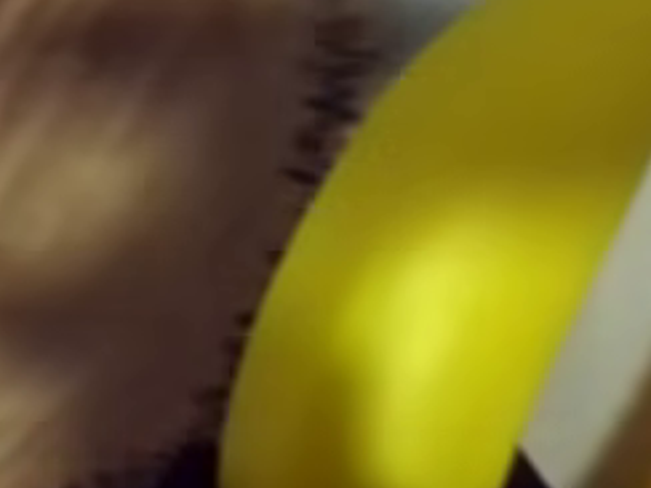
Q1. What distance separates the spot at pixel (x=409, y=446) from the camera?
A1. 0.097 m

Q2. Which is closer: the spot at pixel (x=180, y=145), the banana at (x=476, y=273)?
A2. the banana at (x=476, y=273)

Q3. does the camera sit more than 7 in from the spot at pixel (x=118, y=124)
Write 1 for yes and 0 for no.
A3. 1

